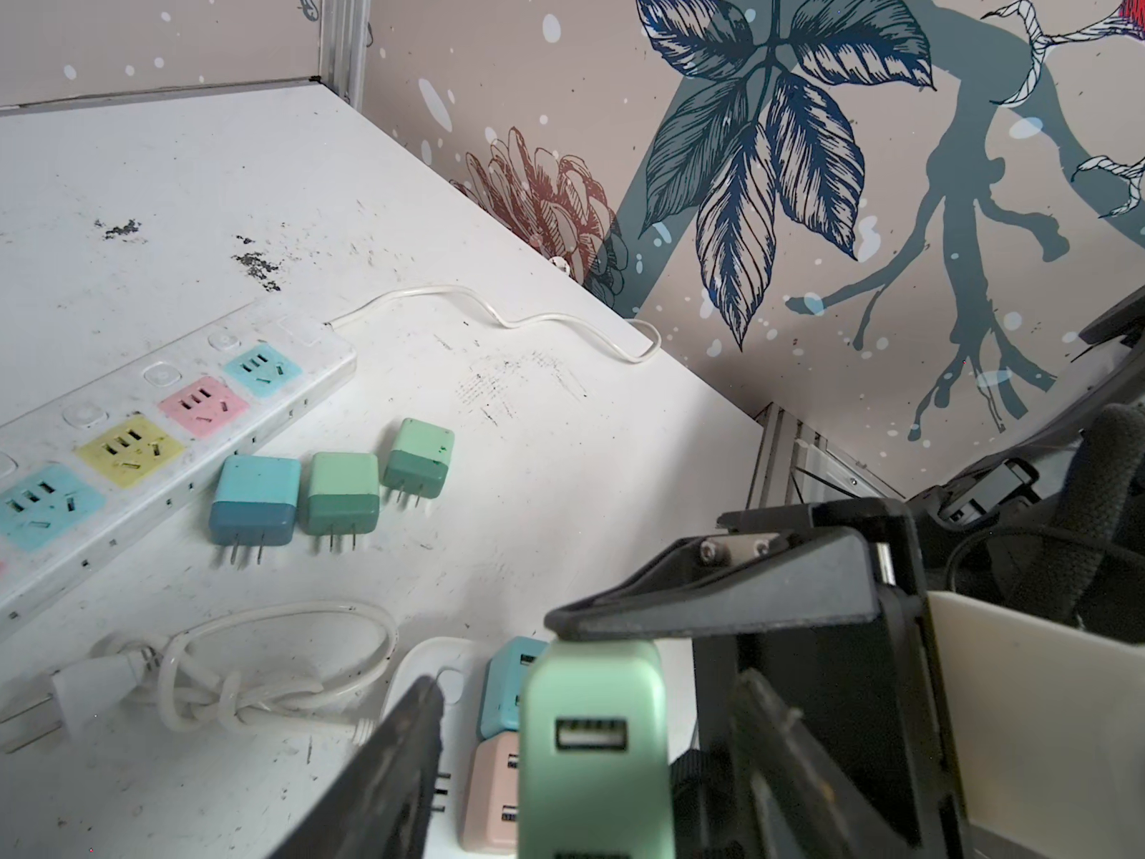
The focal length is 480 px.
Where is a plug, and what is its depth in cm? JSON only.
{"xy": [261, 481], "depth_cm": 29.2}
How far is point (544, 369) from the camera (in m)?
0.498
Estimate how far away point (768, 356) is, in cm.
62.2
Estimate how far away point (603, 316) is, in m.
0.596
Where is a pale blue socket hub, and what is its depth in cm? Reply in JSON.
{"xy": [509, 663], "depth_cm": 24.7}
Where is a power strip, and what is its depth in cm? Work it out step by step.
Location: (37, 502)
Endpoints: (43, 405), (137, 539)
Size in pixels = sqrt((137 - 43)**2 + (539 - 405)**2) = 164 px
True size ~ 8.5 cm
Distance = focal length * true size / size in pixels = 480 * 8.5 / 164 = 24.9 cm
